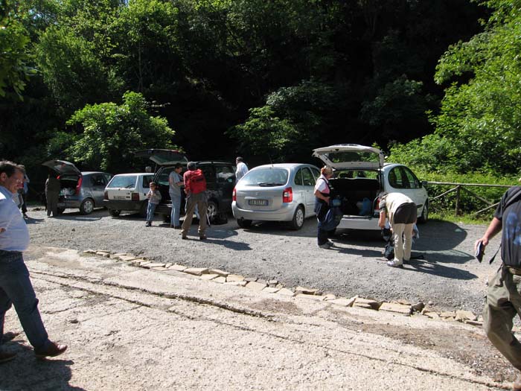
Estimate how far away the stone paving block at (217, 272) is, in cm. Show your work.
Edge pixels: (209, 270), (228, 275)
Actual size ≈ 33.4 cm
Size in pixels = √((228 - 209)² + (275 - 270)²) = 20 px
Focal length ≈ 400 px
Distance from the camera = focal length · actual size / size in pixels = 400 · 33.4 / 20 = 668.0 cm
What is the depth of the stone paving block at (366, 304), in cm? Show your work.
Edge pixels: (353, 302), (380, 306)
Actual size ≈ 36.9 cm
Size in pixels = √((380 - 353)² + (306 - 302)²) = 27 px
Distance from the camera = focal length · actual size / size in pixels = 400 · 36.9 / 27 = 546.7 cm
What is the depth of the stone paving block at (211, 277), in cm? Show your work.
Edge pixels: (200, 277), (220, 275)
Actual size ≈ 33.6 cm
Size in pixels = √((220 - 200)² + (277 - 275)²) = 20 px
Distance from the camera = focal length · actual size / size in pixels = 400 · 33.6 / 20 = 672.0 cm
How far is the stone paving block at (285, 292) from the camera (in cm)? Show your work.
Edge pixels: (278, 290), (295, 294)
Actual size ≈ 25.0 cm
Size in pixels = √((295 - 278)² + (294 - 290)²) = 17 px
Distance from the camera = focal length · actual size / size in pixels = 400 · 25.0 / 17 = 588.2 cm
